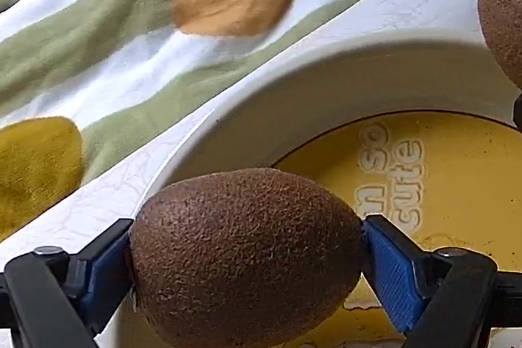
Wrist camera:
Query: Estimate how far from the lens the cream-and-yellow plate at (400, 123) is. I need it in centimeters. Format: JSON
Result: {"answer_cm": 20.0}
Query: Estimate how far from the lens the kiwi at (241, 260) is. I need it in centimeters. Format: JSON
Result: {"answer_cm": 12.0}
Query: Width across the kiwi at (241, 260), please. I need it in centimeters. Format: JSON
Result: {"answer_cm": 5.7}
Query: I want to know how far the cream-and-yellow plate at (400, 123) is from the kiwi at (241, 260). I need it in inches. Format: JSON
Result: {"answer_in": 4.0}
